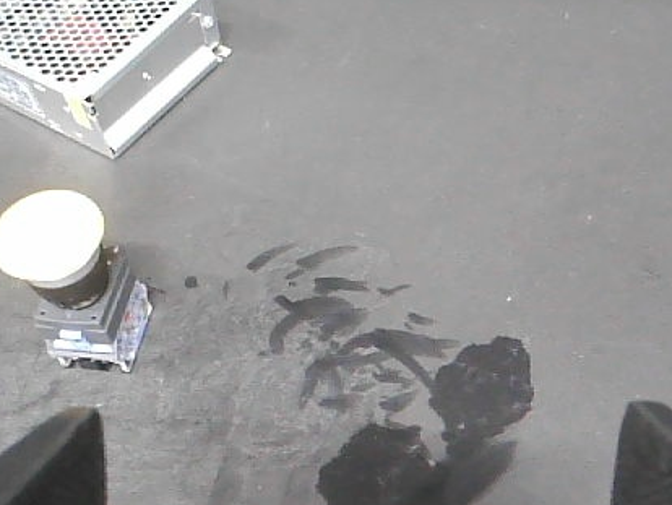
Which object, the spot at column 502, row 4 or the spot at column 203, row 494, has more distance to the camera?
Answer:
The spot at column 502, row 4.
Calculate the distance from the spot at column 429, row 83 to the yellow-capped switch seen at column 73, row 276. (in cm)
Answer:
23 cm.
Depth check: is the yellow-capped switch seen at column 73, row 276 in front of the spot at column 555, row 241 from the camera's point of view? Answer yes or no.
Answer:
Yes.
Find the depth of the spot at column 351, row 445. (in cm)
Answer:
31 cm.
How far does the spot at column 150, row 369 lie from the point of view of this shot? (in cm)
Answer:
34 cm.
how far away is the spot at column 466, row 229 from the camera in this shot
(in cm)
Answer:
37 cm.
Estimate the camera's range to the spot at column 429, row 83. (in cm)
Answer:
44 cm.
The spot at column 203, row 494 is how far from the spot at column 466, row 229? (in cm)
Answer:
16 cm.
